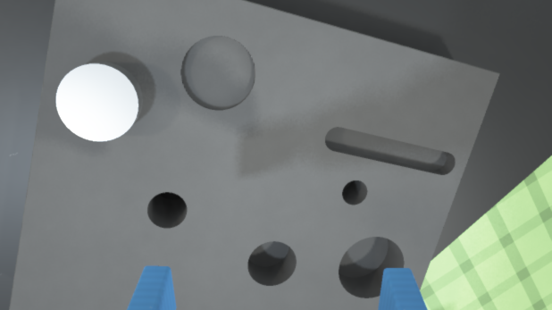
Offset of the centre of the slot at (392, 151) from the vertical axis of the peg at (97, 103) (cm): 14.7 centimetres
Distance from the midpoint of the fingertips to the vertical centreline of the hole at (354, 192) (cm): 5.6 centimetres
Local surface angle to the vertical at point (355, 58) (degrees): 90°
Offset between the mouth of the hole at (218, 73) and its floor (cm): 0.4 centimetres
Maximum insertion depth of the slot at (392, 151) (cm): 0.9 centimetres
